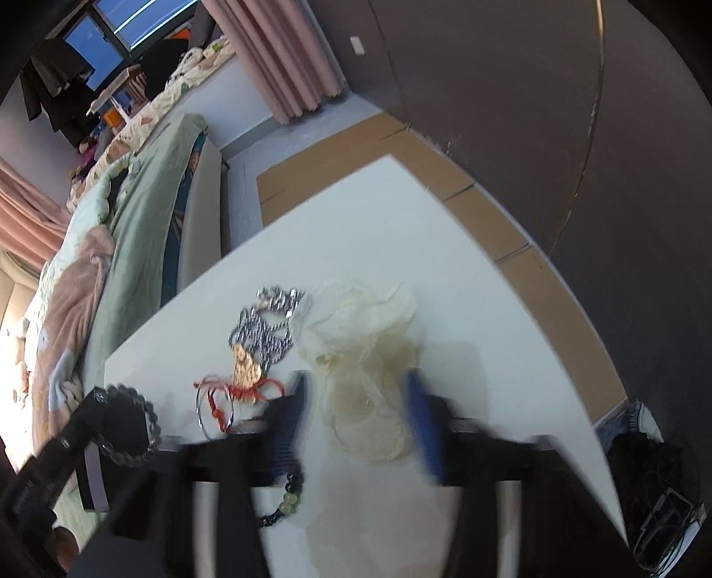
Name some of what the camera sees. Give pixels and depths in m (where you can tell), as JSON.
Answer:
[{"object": "cream gauze pouch", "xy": [369, 337]}, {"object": "gold pendant", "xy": [246, 371], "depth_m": 0.169}]

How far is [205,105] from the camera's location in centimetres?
104.9

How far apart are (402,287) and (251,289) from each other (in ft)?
0.38

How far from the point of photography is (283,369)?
166 millimetres

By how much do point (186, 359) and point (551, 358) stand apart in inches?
10.31

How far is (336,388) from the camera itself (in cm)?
14.0

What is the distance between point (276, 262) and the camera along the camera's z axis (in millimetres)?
205

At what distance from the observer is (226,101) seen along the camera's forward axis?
1094 mm

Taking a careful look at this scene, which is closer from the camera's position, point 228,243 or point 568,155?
point 568,155

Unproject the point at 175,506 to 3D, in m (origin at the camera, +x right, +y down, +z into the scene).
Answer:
(-0.046, 0.051, 0.044)

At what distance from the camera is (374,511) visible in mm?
113

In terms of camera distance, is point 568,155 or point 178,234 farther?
point 178,234

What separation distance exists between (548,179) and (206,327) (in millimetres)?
630

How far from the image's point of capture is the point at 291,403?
9.7 centimetres

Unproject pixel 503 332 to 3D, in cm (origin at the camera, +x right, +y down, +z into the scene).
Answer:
(7.6, 1.5, 12.7)

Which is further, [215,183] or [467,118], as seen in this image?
[215,183]

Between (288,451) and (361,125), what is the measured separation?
130.8cm

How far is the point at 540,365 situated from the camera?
11.3 centimetres
